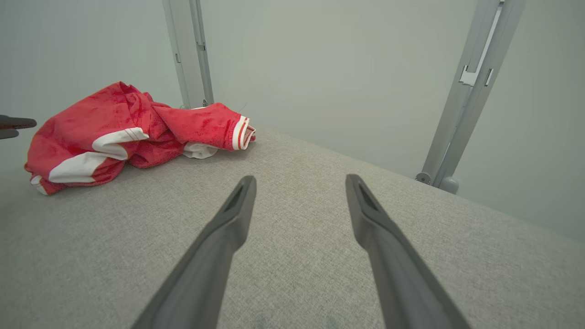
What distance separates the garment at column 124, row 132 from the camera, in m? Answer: 0.267m
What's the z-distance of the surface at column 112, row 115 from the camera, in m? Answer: 0.285m
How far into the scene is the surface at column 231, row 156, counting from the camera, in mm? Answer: 341mm
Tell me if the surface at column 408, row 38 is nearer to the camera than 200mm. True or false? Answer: False
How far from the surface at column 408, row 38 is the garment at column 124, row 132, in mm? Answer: 549mm
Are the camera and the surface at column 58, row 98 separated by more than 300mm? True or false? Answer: True
